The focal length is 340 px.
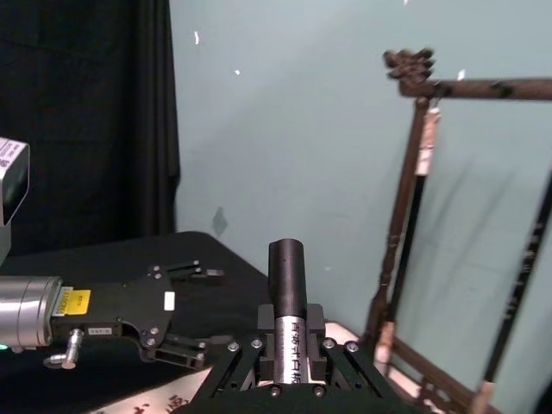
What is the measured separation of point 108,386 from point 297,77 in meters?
0.483

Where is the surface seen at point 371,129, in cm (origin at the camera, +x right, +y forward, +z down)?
(12.7, 45.2, -10.5)

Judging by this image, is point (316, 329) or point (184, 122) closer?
point (316, 329)

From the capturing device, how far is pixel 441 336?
0.405m

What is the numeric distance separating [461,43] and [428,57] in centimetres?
11.0

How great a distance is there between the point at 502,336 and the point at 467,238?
0.533ft

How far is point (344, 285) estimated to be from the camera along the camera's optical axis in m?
0.511

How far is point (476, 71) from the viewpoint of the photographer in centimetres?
35.0

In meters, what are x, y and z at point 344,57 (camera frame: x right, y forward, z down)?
(0.094, 0.468, -0.209)

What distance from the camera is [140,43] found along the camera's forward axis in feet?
2.525

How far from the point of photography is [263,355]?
0.472ft

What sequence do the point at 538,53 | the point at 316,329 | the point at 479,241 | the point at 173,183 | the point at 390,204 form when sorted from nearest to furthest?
the point at 316,329 < the point at 538,53 < the point at 479,241 < the point at 390,204 < the point at 173,183

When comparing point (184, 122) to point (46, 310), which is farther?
point (184, 122)

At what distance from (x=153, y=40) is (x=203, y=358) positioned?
74.0 cm

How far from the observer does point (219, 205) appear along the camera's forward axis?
75.0cm

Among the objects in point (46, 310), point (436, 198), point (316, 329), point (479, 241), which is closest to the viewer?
point (316, 329)

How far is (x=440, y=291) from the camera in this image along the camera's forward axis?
0.401 m

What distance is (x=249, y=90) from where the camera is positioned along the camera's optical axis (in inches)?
24.71

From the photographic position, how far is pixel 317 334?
0.152m

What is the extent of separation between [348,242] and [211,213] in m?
0.377

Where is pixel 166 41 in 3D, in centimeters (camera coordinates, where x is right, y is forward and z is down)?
(-26.0, 79.5, -39.3)

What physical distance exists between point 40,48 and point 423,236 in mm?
774

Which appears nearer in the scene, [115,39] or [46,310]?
[46,310]
